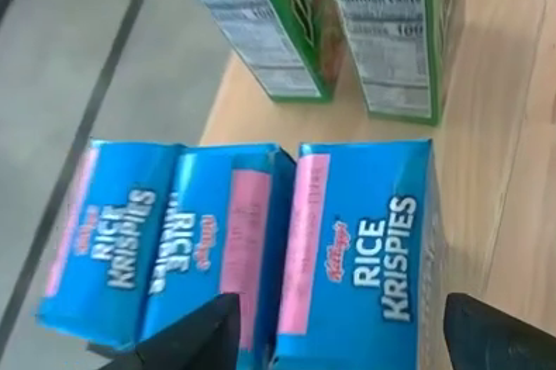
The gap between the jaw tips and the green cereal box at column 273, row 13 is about 16.4 cm.
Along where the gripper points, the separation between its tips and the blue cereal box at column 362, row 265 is 1.6 cm.
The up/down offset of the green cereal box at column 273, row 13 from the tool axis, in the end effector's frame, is 8.1 cm up.
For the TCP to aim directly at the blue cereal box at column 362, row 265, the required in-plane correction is 0.5 cm right and 0.6 cm up.
